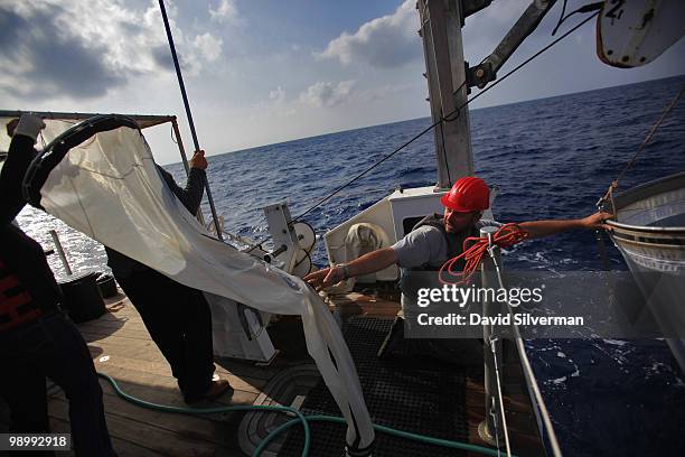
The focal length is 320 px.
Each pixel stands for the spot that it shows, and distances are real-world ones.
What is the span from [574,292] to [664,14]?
4980mm

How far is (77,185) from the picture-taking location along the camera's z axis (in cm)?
183

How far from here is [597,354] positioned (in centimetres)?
502

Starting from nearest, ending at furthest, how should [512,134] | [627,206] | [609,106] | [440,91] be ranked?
[627,206] < [440,91] < [512,134] < [609,106]

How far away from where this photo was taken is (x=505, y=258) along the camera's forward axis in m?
8.47

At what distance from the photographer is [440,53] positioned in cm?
432

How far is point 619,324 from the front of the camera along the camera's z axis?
195 inches

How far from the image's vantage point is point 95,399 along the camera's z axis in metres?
2.19

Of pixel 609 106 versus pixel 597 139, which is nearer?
pixel 597 139

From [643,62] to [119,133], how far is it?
14.5 ft

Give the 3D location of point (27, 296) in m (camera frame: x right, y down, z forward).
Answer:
(-1.98, 0.43, 2.02)

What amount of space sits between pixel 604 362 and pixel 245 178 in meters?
36.6

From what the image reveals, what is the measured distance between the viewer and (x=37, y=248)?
212 centimetres

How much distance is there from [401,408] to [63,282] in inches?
223

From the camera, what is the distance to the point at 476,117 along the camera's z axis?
76.4 metres

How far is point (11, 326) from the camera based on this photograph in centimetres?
198

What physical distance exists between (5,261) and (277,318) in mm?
3018

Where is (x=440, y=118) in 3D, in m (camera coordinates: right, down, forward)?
(1.44, -1.62, 4.71)

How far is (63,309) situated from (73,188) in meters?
1.01

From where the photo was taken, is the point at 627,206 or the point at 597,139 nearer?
the point at 627,206

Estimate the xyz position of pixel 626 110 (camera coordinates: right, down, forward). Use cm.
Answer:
(2975, -1238, 3369)

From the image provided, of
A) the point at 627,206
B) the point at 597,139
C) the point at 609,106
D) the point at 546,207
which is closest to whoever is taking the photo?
the point at 627,206

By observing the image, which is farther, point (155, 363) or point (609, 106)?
point (609, 106)
